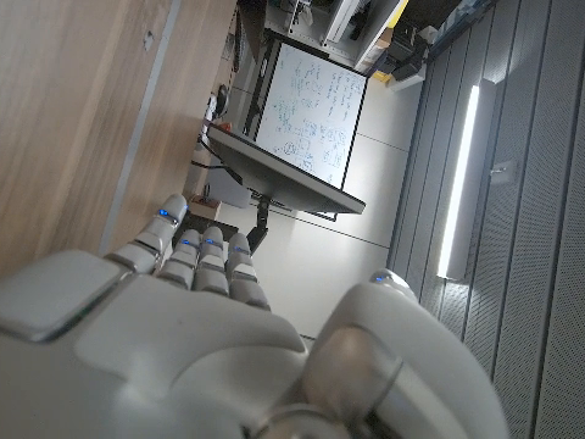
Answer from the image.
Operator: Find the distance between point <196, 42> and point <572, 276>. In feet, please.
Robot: Roughly 5.4 ft in a straight line.
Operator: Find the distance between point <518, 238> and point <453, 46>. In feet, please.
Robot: Roughly 5.6 ft in a straight line.
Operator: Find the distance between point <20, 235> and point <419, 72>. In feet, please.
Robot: Roughly 9.3 ft in a straight line.
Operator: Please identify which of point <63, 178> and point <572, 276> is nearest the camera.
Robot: It's point <63, 178>.
